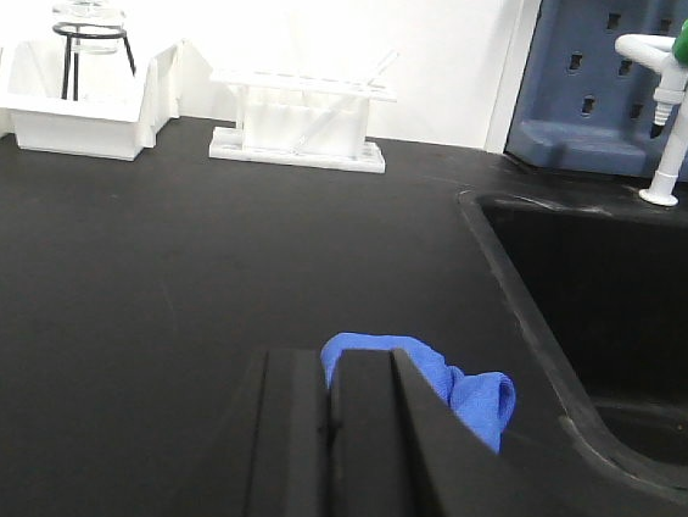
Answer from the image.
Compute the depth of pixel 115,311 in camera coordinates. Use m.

0.413 meters

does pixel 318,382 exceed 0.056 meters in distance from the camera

Yep

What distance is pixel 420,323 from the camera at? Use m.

0.451 meters

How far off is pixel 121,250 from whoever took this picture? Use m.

0.490 meters

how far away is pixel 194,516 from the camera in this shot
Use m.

0.071 meters

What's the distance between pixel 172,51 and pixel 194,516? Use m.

0.770 meters

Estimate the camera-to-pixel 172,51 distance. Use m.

0.754 meters

